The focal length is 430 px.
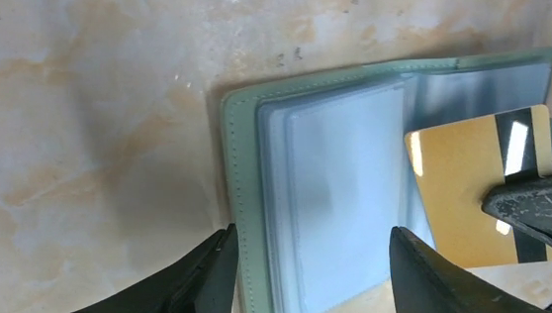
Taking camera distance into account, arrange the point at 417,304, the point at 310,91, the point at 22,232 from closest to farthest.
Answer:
the point at 417,304 → the point at 22,232 → the point at 310,91

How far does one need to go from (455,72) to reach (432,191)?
0.167ft

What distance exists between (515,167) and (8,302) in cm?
18.6

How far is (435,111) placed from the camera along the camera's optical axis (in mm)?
174

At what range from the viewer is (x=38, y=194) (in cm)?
12.5

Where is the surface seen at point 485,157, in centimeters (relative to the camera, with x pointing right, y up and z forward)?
(8.6, -0.1, 16.9)

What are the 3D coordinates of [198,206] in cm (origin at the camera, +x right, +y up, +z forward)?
(-2.7, -1.7, 15.0)

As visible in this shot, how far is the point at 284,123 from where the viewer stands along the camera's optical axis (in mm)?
143

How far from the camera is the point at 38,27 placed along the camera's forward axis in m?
0.112

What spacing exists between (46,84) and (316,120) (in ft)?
0.262

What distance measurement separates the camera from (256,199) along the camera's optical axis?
0.505 ft

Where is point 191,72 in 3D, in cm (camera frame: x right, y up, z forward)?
(-2.5, 2.5, 13.3)

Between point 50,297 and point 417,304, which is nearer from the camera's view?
point 417,304

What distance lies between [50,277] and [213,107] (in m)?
0.072

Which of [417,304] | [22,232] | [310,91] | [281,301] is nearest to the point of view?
[417,304]

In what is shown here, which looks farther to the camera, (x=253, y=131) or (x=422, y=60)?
(x=422, y=60)

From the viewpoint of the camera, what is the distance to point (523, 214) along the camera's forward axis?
0.170 meters

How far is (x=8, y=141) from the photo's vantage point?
0.117m

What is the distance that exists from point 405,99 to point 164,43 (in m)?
0.091

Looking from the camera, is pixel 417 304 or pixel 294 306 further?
pixel 294 306

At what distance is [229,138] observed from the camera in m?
0.142

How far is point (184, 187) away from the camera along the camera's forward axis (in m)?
0.145
